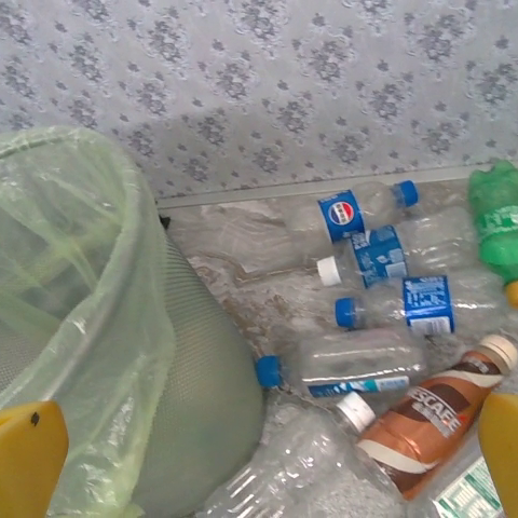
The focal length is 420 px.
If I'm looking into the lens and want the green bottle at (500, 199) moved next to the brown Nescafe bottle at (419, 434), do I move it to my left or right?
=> right
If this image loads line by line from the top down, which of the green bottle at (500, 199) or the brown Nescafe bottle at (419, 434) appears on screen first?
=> the green bottle
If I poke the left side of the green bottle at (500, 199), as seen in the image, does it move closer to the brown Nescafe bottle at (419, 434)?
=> no
